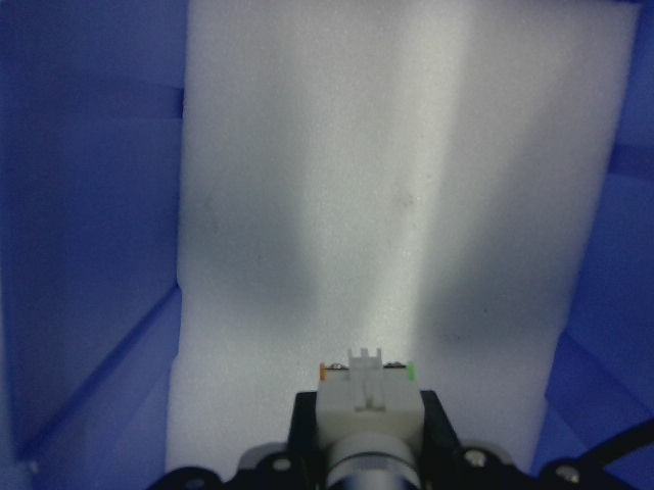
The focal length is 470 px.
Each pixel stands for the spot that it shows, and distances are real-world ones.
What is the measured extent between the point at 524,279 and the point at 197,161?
0.512ft

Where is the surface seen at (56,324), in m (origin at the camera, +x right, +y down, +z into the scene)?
(-0.069, 0.020, 0.118)

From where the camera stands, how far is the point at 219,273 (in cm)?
21.6

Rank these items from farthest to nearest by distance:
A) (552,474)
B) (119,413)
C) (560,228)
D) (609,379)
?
(560,228) > (609,379) > (119,413) > (552,474)

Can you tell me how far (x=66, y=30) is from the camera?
0.11 meters

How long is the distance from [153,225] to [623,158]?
0.626ft

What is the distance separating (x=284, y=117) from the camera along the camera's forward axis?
7.94 inches

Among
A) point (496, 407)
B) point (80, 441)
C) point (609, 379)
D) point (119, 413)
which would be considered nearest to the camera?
point (80, 441)

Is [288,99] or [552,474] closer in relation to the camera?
[552,474]

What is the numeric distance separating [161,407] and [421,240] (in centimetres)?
14.2

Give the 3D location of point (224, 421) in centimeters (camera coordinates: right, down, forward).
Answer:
(-5.4, 8.9, 23.7)

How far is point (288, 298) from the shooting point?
0.22 meters

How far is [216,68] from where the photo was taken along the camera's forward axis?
194 mm

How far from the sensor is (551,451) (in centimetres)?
22.4

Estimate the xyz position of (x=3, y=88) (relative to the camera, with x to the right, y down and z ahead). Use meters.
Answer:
(-0.063, -0.030, 0.090)

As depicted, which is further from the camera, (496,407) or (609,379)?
(496,407)

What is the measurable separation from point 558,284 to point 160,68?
0.19 meters

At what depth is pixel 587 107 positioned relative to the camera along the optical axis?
19.8 centimetres

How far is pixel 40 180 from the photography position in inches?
4.15

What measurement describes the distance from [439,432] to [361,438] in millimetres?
22

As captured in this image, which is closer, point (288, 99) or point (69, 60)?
point (69, 60)

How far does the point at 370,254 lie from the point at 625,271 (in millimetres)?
104

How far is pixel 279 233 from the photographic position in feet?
0.70
